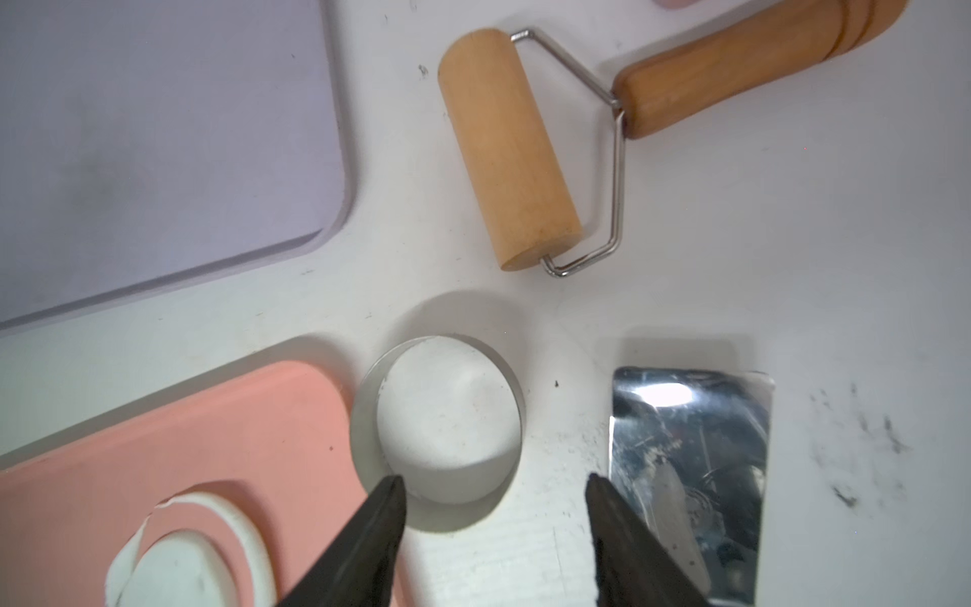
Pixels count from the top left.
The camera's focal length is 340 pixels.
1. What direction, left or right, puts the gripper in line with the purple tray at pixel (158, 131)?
The lateral correction needed for the purple tray at pixel (158, 131) is to the left.
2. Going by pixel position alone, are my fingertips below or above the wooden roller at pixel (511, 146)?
The fingertips appear below the wooden roller at pixel (511, 146) in the photo.
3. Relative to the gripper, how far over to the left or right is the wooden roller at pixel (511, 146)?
With respect to the gripper tips, the lateral displacement of the wooden roller at pixel (511, 146) is 0.8 cm to the right.
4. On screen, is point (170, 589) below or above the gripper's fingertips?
In the image, point (170, 589) is below the gripper's fingertips.
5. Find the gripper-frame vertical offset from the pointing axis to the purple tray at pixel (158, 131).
In the gripper's frame, the purple tray at pixel (158, 131) sits relative to its pointing line, up or down, at 8.2 cm up.
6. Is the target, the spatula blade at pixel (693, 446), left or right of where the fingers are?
With respect to the fingers, the spatula blade at pixel (693, 446) is located on the right.
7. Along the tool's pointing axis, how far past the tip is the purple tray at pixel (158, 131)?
The axial distance from the jaws to the purple tray at pixel (158, 131) is 17.7 cm.
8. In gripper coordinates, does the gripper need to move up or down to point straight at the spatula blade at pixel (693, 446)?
In the gripper's own frame, pointing straight at the spatula blade at pixel (693, 446) requires the gripper to move down.
